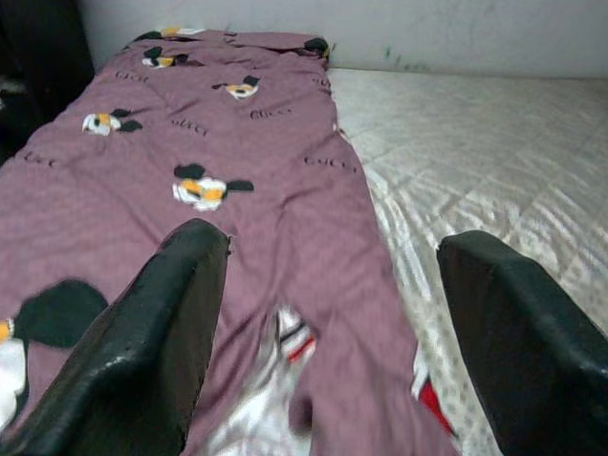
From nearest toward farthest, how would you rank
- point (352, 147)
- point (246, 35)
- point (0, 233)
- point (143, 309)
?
point (143, 309) → point (0, 233) → point (352, 147) → point (246, 35)

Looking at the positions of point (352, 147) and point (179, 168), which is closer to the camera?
point (179, 168)

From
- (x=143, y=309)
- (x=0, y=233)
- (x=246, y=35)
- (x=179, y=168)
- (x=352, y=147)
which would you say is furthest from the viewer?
(x=246, y=35)

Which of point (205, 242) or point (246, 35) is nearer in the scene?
point (205, 242)

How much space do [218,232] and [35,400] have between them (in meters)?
0.36

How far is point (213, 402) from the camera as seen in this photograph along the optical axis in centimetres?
30.5

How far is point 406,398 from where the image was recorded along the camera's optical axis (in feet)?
1.19

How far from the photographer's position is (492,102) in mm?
1108

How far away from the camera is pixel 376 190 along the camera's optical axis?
0.69m

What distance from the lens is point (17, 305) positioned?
0.43m

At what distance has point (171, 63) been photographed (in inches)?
42.08

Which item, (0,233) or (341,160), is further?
(341,160)

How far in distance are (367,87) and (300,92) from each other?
0.27 metres

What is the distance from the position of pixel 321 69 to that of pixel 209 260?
44.69 inches

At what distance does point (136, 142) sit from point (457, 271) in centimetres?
75.3

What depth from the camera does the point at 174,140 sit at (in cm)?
74.9

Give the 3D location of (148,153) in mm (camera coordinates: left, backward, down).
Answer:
(283, -703, -136)

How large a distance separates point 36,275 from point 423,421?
45.7 centimetres

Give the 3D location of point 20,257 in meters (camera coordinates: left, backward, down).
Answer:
(0.356, -0.486, 0.037)

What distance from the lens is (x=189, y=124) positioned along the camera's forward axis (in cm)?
80.3

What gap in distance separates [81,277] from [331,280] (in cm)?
29.9

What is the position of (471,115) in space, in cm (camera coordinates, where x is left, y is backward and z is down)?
(-44.1, -101.3, -29.6)

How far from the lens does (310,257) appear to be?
0.50 metres
